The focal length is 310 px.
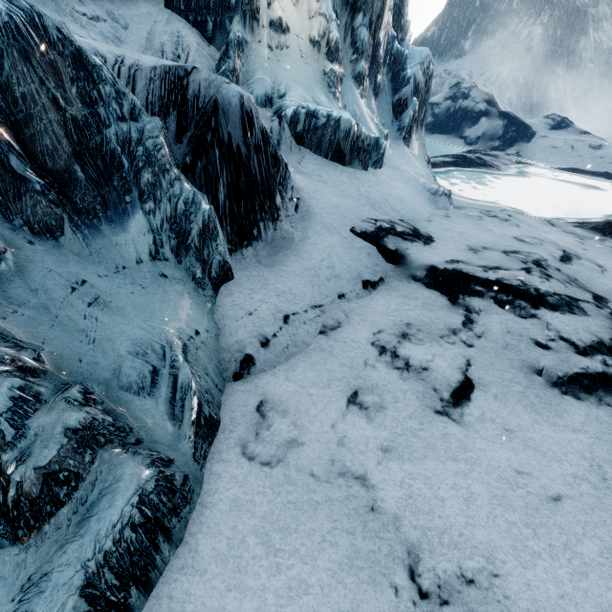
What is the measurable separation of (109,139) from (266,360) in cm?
358

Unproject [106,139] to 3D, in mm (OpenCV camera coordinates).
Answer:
(-2546, -2131, 3908)

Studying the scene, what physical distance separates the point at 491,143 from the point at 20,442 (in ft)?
148

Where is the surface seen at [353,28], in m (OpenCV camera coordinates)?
(1.96, -11.48, 12.65)

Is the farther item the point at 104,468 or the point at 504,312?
the point at 504,312

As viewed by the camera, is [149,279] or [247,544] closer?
[247,544]

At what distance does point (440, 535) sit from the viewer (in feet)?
9.95

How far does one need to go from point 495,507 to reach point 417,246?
6062mm

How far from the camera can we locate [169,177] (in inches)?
169

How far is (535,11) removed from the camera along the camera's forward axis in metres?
63.9

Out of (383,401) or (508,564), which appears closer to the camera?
(508,564)

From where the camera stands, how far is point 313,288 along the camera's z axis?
609 cm

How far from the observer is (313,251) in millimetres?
6812

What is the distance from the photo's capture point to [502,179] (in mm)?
22297

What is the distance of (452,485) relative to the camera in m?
3.43

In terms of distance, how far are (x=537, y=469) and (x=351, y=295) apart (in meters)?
3.85

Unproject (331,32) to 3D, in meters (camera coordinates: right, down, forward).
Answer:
(0.97, -10.41, 11.66)

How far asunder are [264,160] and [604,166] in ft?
133

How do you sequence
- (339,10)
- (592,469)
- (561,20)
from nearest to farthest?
1. (592,469)
2. (339,10)
3. (561,20)

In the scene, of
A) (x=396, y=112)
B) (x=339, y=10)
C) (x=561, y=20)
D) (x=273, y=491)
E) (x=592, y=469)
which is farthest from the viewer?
(x=561, y=20)

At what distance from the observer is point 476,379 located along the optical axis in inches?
184

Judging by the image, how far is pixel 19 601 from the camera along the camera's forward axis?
6.72ft

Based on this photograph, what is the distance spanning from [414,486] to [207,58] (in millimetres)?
12241
